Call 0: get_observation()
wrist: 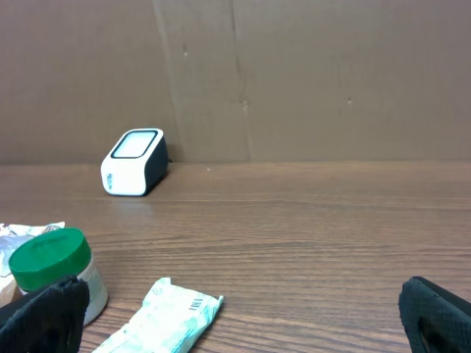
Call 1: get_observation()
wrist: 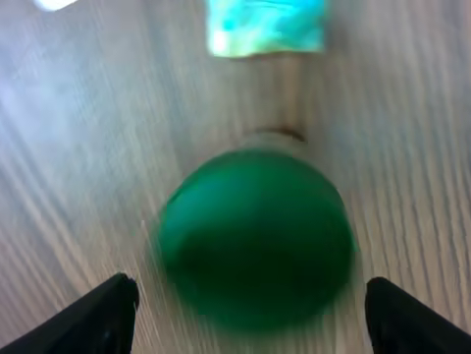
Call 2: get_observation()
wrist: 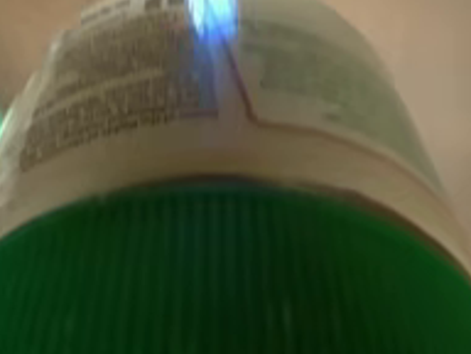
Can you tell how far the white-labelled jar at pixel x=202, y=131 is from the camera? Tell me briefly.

The white-labelled jar at pixel x=202, y=131 sits about 3.3 inches away.

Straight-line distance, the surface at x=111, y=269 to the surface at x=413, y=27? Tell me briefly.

~13.4 inches

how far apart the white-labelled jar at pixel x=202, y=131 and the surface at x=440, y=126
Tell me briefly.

They're about 12.6 inches apart.

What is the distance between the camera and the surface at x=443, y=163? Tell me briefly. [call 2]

That's 15.2 inches.

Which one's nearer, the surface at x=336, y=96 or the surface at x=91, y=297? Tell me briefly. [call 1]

The surface at x=91, y=297 is nearer the lens.

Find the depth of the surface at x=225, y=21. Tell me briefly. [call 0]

21.8 inches, roughly.

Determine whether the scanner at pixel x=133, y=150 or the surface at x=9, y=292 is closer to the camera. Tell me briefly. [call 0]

The surface at x=9, y=292 is nearer.

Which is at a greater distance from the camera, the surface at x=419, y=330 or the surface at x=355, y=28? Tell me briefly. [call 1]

The surface at x=355, y=28 is the farther one.

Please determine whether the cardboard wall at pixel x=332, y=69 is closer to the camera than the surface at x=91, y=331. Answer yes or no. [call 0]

No.

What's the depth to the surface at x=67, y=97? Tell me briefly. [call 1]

It's roughly 7.6 inches from the lens.

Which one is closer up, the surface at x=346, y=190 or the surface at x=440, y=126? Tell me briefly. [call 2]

Should be the surface at x=346, y=190.

